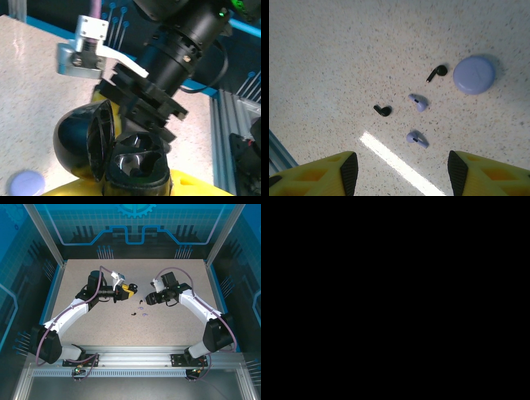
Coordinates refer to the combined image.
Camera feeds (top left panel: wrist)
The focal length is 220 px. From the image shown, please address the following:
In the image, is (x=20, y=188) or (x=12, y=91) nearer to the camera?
(x=20, y=188)

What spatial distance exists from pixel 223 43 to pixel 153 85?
1.841ft

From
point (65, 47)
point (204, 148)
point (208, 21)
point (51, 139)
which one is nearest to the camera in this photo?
point (65, 47)

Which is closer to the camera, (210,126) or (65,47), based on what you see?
(65,47)

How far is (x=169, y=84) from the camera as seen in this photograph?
21.7 cm

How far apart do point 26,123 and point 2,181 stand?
120 millimetres

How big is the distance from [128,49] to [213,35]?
1.804 feet

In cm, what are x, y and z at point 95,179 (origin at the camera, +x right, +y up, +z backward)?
(-1.1, -2.6, -7.1)

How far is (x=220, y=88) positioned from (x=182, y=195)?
2.422 ft

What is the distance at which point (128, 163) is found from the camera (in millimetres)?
74

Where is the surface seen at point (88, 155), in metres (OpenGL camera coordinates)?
(-0.013, -0.017, -0.067)

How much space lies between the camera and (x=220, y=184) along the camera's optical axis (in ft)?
1.48

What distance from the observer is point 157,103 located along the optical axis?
204 millimetres

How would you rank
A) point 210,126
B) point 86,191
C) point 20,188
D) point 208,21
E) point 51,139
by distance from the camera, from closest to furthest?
point 86,191, point 208,21, point 20,188, point 51,139, point 210,126

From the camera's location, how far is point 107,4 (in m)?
0.69

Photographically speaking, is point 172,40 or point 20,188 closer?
point 172,40

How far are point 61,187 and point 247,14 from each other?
20.5cm

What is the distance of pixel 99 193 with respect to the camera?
6.9 centimetres

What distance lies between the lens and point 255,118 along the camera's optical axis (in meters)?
0.67

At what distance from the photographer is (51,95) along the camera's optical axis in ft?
1.66

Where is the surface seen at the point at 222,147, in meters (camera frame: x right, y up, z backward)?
(0.226, -0.122, -0.539)

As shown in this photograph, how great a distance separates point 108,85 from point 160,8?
0.337ft

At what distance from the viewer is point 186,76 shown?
227 millimetres
